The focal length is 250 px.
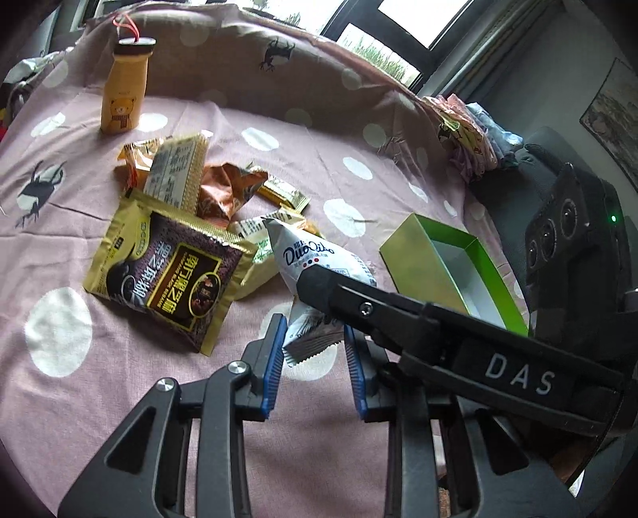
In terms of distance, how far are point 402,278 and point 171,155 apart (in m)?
0.278

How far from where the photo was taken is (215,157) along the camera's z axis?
0.908ft

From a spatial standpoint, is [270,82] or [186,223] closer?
[186,223]

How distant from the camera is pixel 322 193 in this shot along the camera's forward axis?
0.337 meters

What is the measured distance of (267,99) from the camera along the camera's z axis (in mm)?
443

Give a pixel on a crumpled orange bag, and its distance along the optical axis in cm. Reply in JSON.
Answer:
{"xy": [227, 191], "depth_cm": 19.6}

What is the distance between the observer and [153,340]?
0.132 metres

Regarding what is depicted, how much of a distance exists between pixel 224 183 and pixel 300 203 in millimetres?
113

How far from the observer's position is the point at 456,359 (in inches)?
1.86

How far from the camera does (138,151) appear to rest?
0.184 m

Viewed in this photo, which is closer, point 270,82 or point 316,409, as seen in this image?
point 316,409

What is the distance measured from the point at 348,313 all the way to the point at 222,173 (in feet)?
0.576

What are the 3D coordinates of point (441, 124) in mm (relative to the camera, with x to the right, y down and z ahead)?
(405, -453, 650)

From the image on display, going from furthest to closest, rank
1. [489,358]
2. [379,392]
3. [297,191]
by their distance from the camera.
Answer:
[297,191] > [379,392] > [489,358]

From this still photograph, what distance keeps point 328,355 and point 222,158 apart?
26.7 centimetres

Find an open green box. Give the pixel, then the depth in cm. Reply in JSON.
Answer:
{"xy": [419, 255], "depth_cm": 25.8}

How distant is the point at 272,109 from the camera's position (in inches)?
18.01

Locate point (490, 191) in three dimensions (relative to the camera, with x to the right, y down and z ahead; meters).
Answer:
(0.651, -0.264, 0.743)

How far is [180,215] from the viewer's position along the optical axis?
15.9cm
